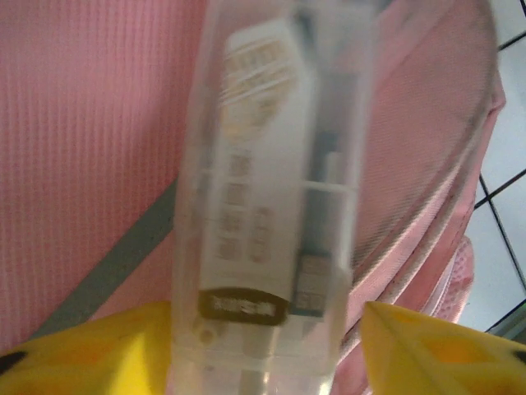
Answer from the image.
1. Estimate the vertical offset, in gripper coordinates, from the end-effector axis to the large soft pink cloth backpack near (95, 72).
0.064 m up
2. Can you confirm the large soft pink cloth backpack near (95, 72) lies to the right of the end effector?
no
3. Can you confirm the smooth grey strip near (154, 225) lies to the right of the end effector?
no
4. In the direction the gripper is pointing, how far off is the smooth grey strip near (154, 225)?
about 0.021 m
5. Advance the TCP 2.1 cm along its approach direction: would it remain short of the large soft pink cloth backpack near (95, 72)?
yes
